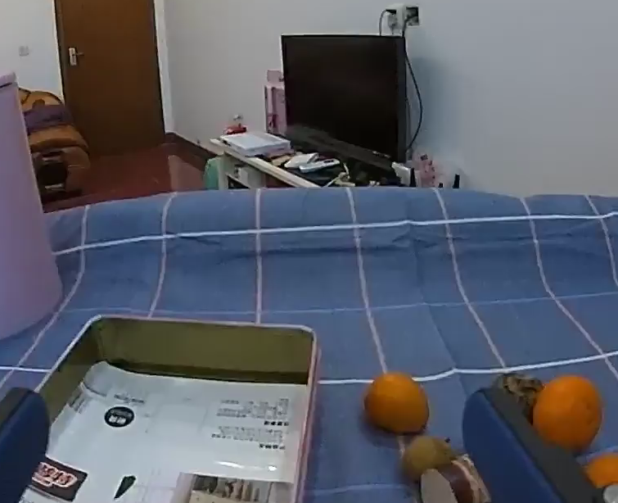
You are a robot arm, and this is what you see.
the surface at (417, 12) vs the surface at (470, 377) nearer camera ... the surface at (470, 377)
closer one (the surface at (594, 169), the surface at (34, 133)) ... the surface at (594, 169)
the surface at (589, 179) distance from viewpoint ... 1.22 m
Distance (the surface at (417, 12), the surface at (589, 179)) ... 0.85 m
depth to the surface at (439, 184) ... 1.56 m
